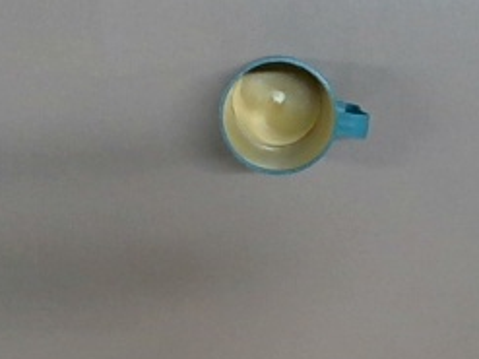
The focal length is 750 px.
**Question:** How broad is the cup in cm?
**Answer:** That'd be about 9.3 cm.

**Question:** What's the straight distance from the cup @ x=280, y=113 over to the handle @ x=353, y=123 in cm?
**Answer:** My estimate is 6.4 cm.

